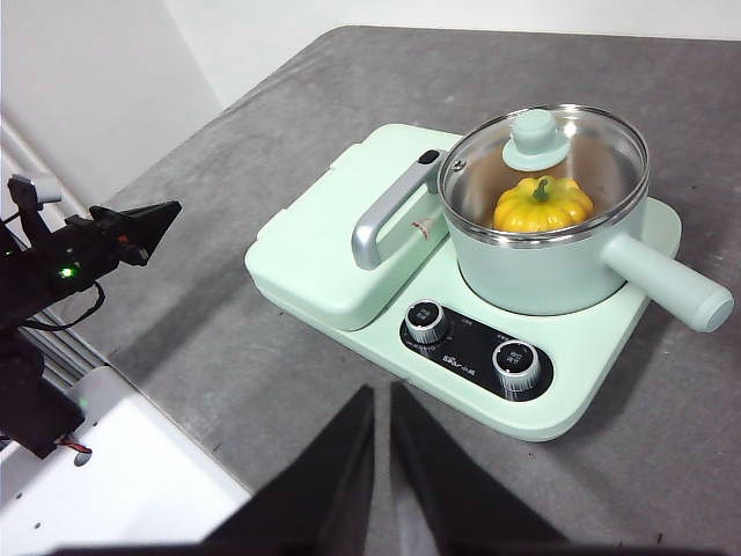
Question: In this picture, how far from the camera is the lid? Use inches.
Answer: 14.9 inches.

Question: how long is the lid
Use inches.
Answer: 5.9 inches.

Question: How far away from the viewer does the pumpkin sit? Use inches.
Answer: 16.9 inches.

